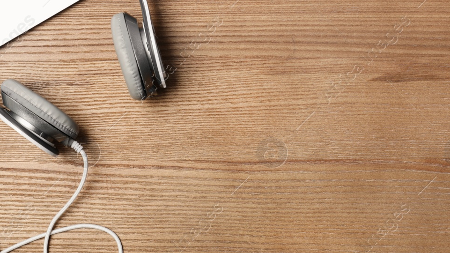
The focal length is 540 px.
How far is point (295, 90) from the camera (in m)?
0.422
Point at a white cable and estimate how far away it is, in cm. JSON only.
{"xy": [70, 228], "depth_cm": 41.1}
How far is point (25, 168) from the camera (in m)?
0.419
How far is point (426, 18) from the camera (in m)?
0.429
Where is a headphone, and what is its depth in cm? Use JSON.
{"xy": [37, 106], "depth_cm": 37.9}
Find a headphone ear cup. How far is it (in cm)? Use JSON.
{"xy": [132, 55], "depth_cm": 38.0}
